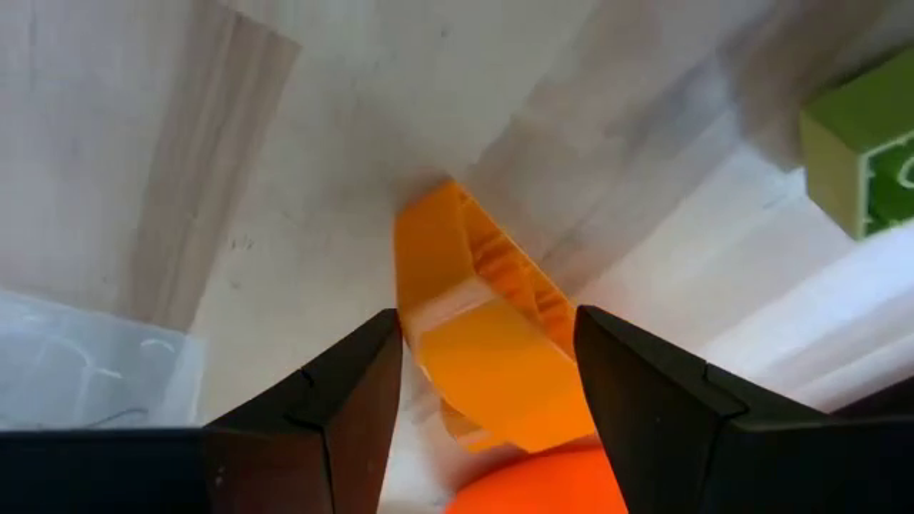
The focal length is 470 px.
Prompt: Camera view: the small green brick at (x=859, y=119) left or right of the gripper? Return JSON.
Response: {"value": "right"}

